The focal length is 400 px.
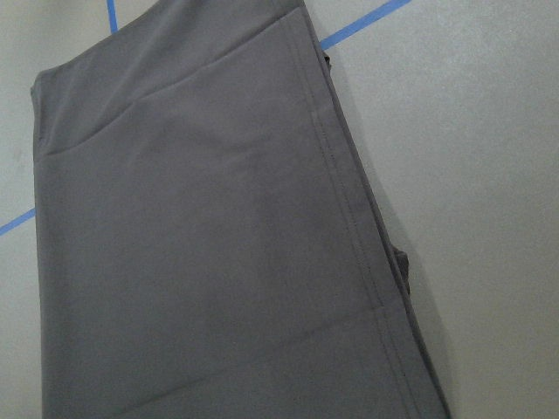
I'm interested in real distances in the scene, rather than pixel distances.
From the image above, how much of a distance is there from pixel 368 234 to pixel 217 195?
0.441 ft

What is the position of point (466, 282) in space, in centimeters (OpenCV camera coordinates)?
(11.3, 4.5, 24.6)

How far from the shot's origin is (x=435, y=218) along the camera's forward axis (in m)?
0.26

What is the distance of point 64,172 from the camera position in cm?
44.0

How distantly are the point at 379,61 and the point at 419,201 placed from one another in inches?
4.50

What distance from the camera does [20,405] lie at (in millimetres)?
390

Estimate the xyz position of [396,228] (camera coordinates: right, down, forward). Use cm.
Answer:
(7.8, 1.4, 27.3)

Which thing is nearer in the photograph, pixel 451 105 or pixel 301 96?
pixel 451 105

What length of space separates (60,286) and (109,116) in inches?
7.16

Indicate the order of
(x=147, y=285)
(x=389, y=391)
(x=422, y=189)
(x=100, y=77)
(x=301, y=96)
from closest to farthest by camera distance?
(x=389, y=391)
(x=422, y=189)
(x=301, y=96)
(x=147, y=285)
(x=100, y=77)

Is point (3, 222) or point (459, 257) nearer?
point (459, 257)

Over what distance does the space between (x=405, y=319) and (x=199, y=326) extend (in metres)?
0.16

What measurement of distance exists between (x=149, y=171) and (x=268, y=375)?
0.711 ft

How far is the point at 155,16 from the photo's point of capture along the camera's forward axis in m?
0.44

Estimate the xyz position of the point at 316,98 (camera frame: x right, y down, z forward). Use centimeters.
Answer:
(2.9, -8.8, 32.1)

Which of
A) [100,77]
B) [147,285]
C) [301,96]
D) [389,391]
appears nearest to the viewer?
[389,391]

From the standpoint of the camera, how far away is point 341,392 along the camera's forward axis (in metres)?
0.26

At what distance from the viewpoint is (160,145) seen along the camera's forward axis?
15.20 inches

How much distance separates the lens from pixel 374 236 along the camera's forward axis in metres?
0.27

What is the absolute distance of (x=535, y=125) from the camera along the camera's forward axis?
249mm

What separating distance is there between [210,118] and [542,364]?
0.30 metres

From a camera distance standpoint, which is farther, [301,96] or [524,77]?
[301,96]

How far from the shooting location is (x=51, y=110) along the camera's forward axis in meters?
0.48
